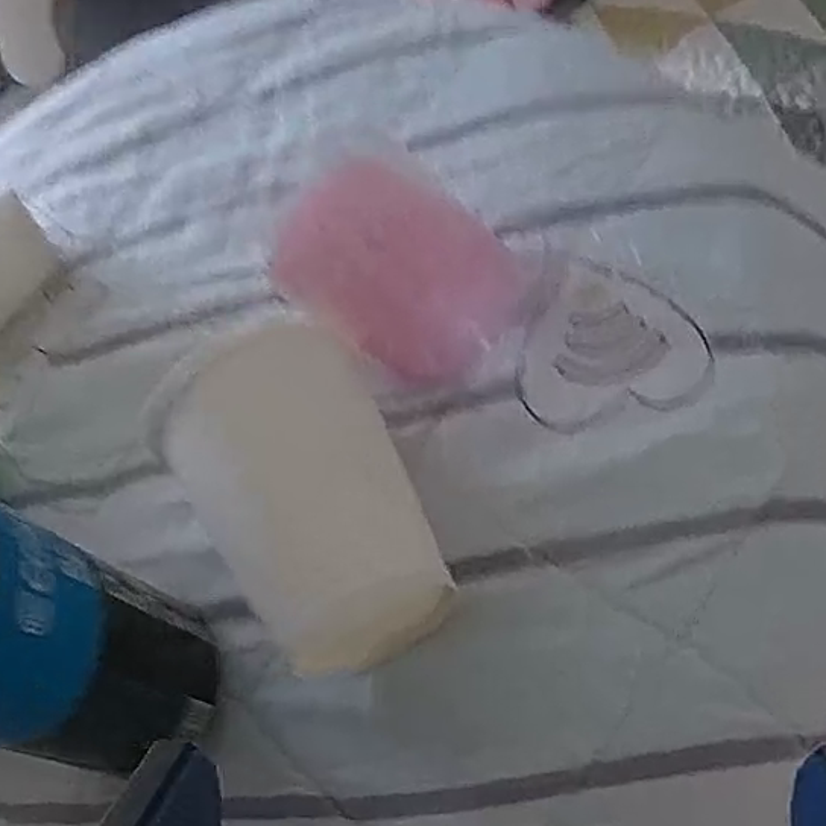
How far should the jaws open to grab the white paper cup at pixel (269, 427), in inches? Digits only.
2.3
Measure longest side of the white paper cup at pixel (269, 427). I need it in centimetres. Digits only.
10.4
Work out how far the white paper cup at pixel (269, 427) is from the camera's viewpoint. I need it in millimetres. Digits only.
258
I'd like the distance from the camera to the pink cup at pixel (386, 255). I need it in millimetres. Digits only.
279
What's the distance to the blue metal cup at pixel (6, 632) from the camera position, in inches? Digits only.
8.2
